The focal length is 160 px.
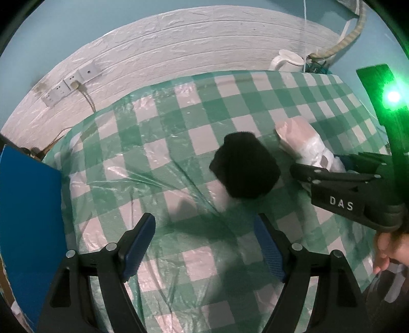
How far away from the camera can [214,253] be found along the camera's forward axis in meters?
0.15

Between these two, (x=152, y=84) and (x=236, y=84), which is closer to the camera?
(x=236, y=84)

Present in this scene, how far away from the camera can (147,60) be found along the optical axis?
1.611ft

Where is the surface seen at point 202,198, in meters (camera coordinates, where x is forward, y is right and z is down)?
(0.170, -0.001, 0.028)

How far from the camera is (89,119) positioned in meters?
0.18

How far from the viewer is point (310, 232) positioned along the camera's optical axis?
0.15m

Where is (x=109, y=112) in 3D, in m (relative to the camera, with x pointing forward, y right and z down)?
(0.183, -0.136, -0.088)

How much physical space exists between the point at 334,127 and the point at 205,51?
1.939ft

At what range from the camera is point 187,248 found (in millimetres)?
152

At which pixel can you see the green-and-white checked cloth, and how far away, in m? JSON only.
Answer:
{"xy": [158, 143], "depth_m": 0.186}

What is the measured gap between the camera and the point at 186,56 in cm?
52.9

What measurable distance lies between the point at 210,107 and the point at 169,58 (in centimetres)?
52.5

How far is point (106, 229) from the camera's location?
0.15 m

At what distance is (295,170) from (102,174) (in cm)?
23.1

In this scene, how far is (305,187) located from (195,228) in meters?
0.14

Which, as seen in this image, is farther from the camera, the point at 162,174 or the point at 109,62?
the point at 109,62

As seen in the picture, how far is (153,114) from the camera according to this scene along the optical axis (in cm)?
19.3

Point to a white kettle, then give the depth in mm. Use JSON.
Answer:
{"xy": [288, 62], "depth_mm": 443}

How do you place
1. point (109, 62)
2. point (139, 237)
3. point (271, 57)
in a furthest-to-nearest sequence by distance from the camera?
1. point (271, 57)
2. point (109, 62)
3. point (139, 237)

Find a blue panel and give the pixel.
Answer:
[28,212]
